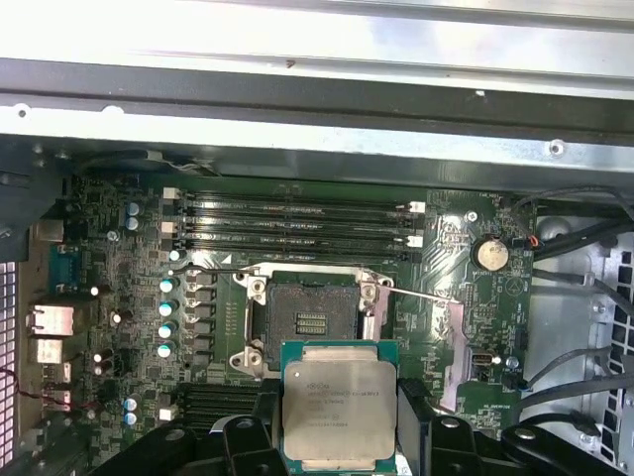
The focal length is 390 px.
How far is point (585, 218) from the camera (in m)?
0.271
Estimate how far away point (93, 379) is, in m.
0.251
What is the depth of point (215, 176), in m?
0.250
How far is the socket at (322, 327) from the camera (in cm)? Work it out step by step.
Real size ≈ 5.7 cm
Opposite edges: (268, 325), (357, 329)
Size in the image = √((357 - 268)² + (329 - 325)²) = 89 px
Depth = focal length · real size / size in the image = 390 · 5.7 / 89 = 25.0 cm
